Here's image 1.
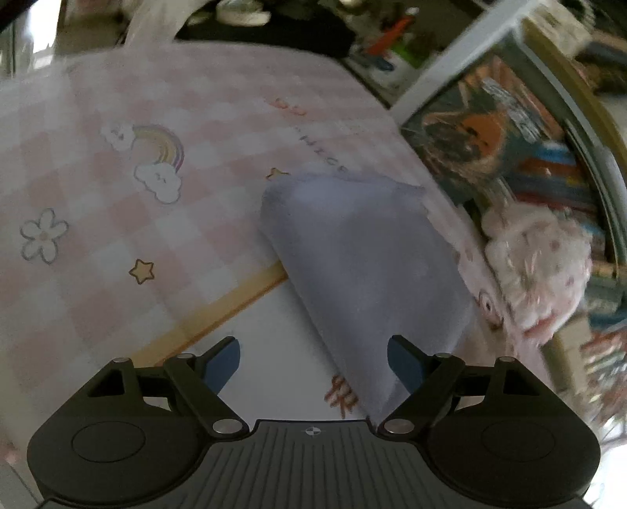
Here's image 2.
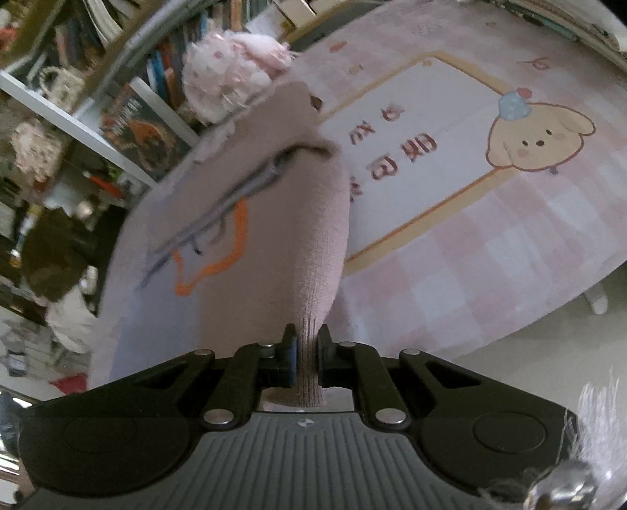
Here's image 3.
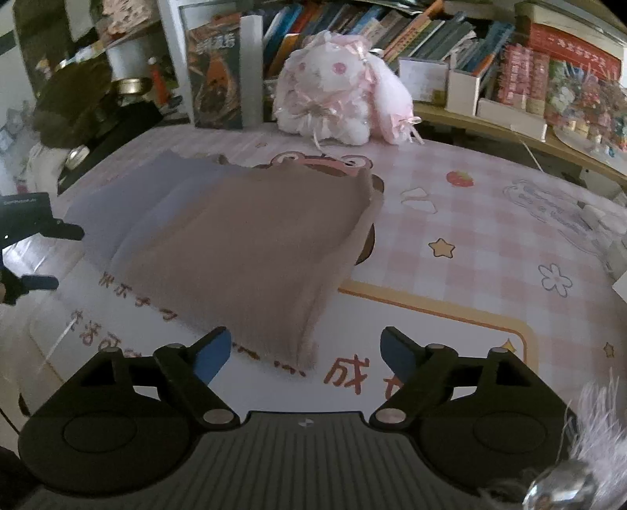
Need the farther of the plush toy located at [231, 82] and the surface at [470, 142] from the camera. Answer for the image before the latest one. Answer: plush toy located at [231, 82]
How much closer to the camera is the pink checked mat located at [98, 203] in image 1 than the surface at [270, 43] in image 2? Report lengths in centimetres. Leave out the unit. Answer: 29.0
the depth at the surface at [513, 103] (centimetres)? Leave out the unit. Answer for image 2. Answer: 16.5
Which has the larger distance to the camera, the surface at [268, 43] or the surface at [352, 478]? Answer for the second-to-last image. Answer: surface at [268, 43]
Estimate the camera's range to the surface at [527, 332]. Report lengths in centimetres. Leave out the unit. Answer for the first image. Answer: 39.4
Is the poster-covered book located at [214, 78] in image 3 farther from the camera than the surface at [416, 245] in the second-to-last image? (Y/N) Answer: Y
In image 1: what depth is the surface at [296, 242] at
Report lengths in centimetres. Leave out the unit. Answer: 19.0
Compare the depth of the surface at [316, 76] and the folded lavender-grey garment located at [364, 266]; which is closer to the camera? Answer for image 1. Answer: folded lavender-grey garment located at [364, 266]
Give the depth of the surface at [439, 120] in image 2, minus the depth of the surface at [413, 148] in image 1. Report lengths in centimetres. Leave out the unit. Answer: -22.6
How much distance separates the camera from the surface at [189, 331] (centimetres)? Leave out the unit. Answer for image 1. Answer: 15.5
